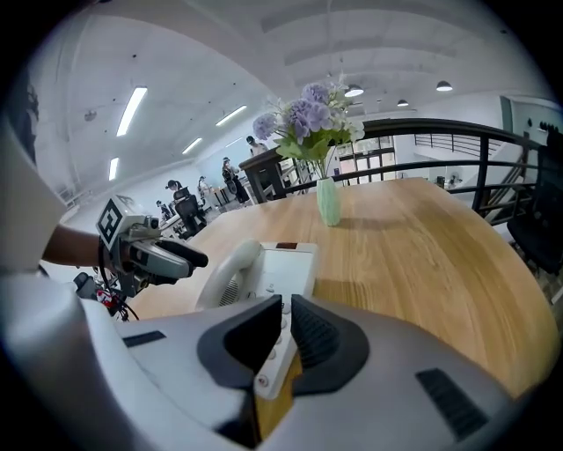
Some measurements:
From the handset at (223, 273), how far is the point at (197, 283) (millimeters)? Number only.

215

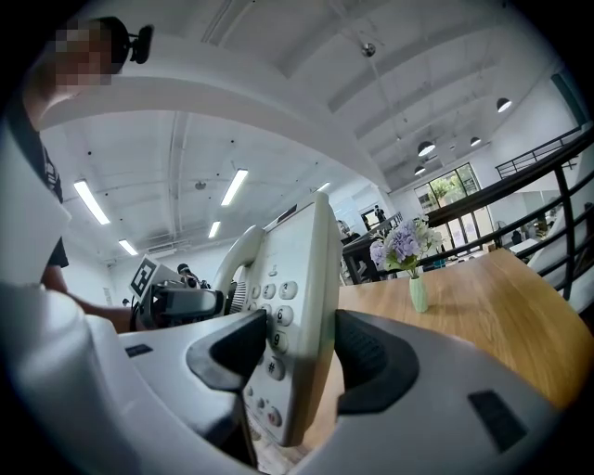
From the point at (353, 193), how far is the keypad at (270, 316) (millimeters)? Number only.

5787

